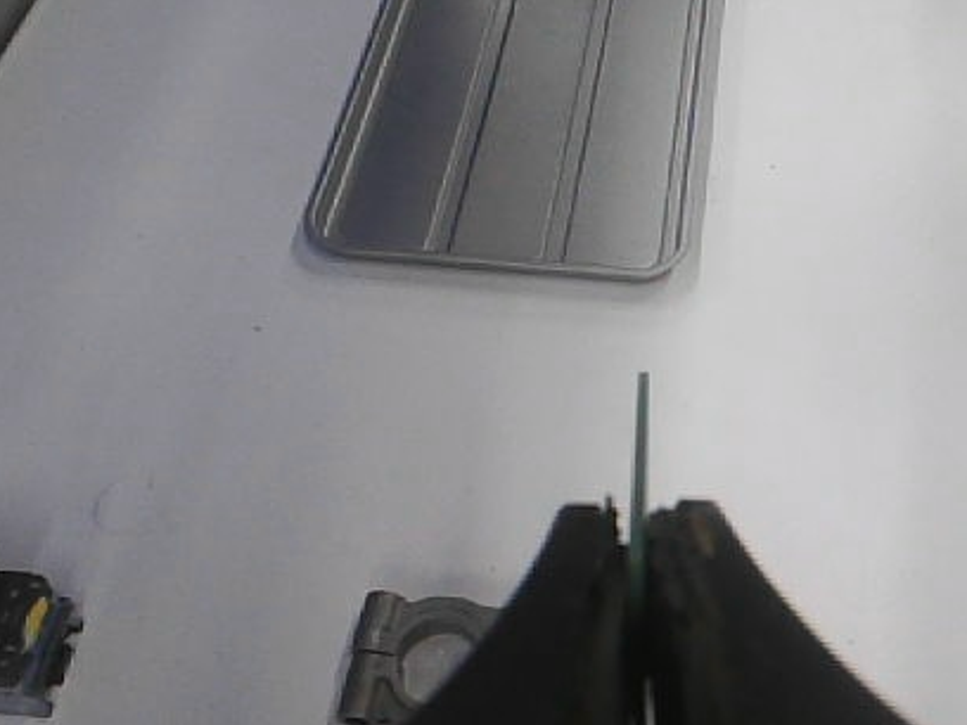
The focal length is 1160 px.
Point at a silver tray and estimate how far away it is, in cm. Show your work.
Pixel: (527, 114)
Edges: (360, 67), (708, 93)
Apparent span = √((708 − 360)² + (93 − 67)²) = 349 px
Real span ≈ 14.8 cm
Distance from the camera = focal length × real span / apparent span = 1160 × 14.8 / 349 = 49.2 cm
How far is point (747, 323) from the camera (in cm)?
42.5
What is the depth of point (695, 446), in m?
0.394
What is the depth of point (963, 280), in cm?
43.7
